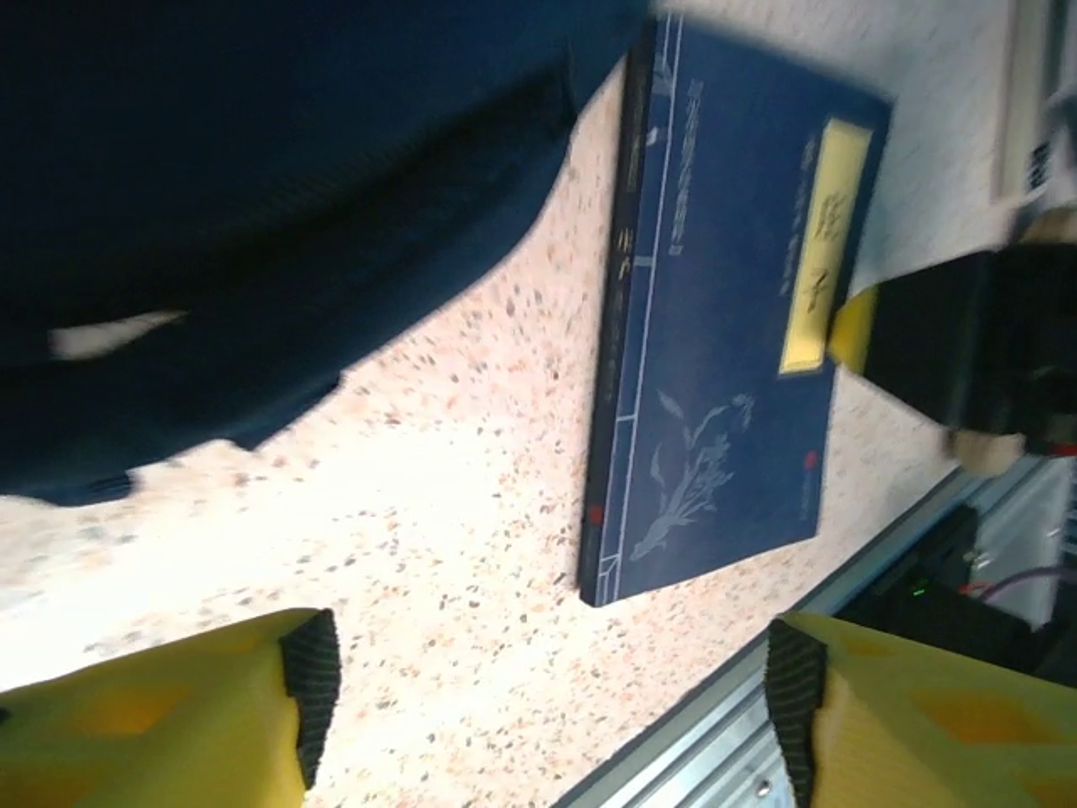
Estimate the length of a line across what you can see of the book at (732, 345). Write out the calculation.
Real span ≈ 18.5 cm
Edges: (710, 570), (762, 48)
Span in pixels = √((762 - 710)² + (570 - 48)²) = 525 px
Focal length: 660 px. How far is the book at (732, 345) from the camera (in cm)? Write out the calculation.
Depth = focal length × real span / span in pixels = 660 × 18.5 / 525 = 23.3 cm
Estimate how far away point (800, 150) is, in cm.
22.9
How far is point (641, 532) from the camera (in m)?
0.23
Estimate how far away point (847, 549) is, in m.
0.35
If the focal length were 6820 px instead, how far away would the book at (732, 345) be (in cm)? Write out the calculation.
Depth = focal length × real span / span in pixels = 6820 × 18.5 / 525 = 240.3 cm
